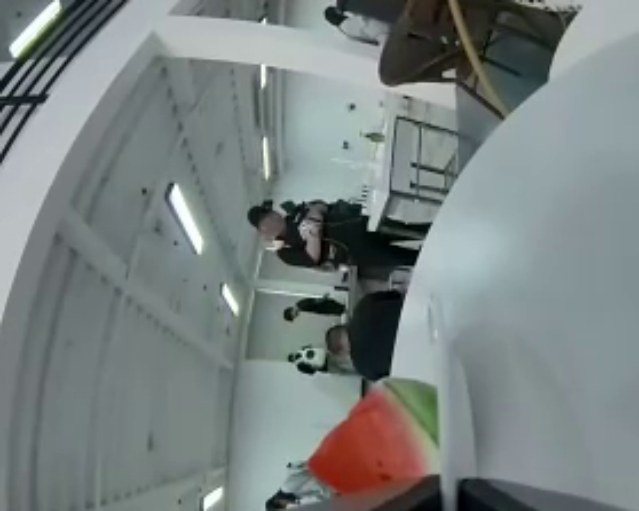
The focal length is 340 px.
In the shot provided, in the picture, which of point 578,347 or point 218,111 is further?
point 218,111

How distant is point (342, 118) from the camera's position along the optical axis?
17.653 feet

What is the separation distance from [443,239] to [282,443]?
4993 mm

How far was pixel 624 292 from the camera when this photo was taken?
0.07 meters

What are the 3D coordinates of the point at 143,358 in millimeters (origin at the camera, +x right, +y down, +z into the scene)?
(-1667, 881, 3251)

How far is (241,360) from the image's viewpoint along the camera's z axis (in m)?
4.94

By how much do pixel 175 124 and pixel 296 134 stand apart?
2341 millimetres

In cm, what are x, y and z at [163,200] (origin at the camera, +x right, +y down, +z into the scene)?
(-150.7, -53.3, 353.7)

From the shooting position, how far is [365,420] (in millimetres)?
141

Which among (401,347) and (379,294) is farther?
(379,294)

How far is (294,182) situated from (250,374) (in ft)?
9.59

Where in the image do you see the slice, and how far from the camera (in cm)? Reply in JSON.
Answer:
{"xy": [381, 441], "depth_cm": 13.6}

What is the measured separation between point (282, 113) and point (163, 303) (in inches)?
130.91

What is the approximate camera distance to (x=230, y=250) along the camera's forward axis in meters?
5.12

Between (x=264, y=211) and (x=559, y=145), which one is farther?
(x=264, y=211)

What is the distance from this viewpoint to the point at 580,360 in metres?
0.09

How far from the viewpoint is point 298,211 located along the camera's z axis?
2539mm

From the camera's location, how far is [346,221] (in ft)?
8.24
